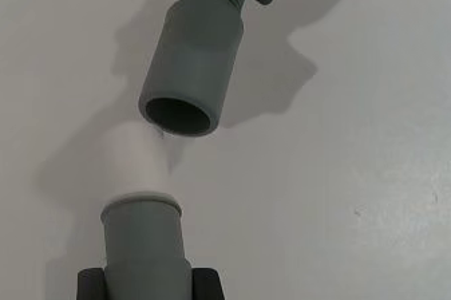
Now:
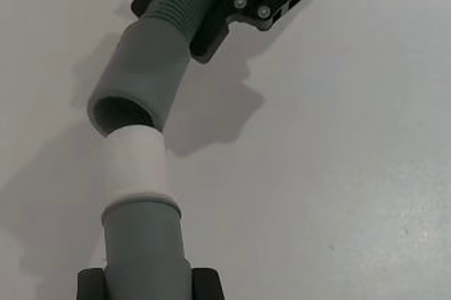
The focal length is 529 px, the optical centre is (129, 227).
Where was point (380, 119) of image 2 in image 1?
[411, 84]
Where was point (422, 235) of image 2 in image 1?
out of view
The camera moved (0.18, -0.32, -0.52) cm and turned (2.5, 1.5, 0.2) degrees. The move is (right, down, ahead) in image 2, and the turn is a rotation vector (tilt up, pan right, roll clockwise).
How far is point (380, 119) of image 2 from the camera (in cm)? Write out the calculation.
In image 1: (411, 84)
Lens distortion: small
Corrected for the turn = (411, 84) rotated by (-2.5, -1.5, -0.2) degrees = (390, 109)
Parallax in x = 390 - 380 = 10 px
Pixels from centre = 390 - 129 = 261 px
Depth = (focal length × move right - pixels from centre × move ahead) / parallax = (529 × 0.18 - 261 × (-0.52)) / 10 = (95.22 - (-135.72)) / 10 = 230.94 / 10 = 23.1 cm
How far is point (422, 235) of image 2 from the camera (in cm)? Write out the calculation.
In image 1: out of view, so can't triangulate
Depth ≈ 21.2 cm
